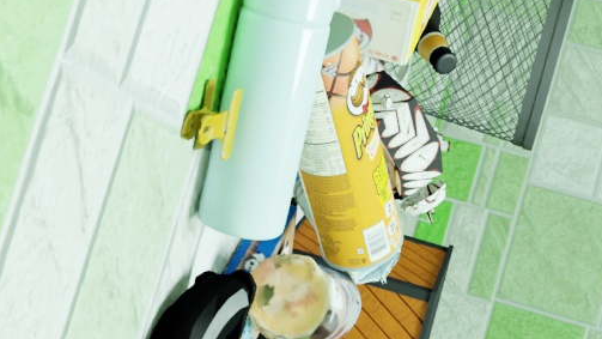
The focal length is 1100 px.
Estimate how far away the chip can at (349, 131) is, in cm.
90.5
